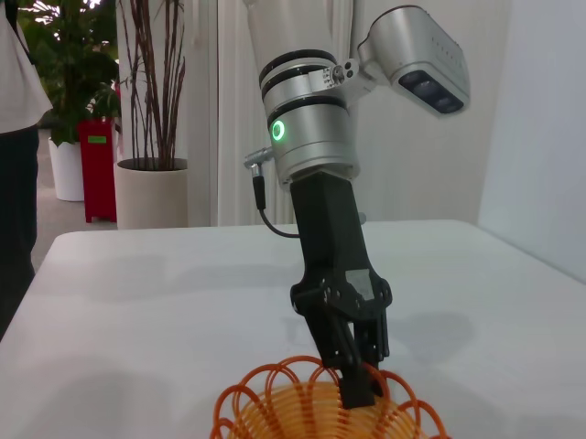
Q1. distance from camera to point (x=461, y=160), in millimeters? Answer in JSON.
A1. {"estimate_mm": 953}

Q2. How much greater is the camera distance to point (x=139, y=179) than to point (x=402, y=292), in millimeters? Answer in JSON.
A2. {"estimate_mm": 1629}

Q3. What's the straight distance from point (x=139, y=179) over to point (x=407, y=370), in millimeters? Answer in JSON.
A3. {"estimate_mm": 1942}

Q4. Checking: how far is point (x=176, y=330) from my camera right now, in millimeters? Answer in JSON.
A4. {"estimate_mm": 489}

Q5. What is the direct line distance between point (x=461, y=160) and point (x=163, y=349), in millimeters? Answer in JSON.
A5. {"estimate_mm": 664}

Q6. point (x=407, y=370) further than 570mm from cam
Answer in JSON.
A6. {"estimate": false}

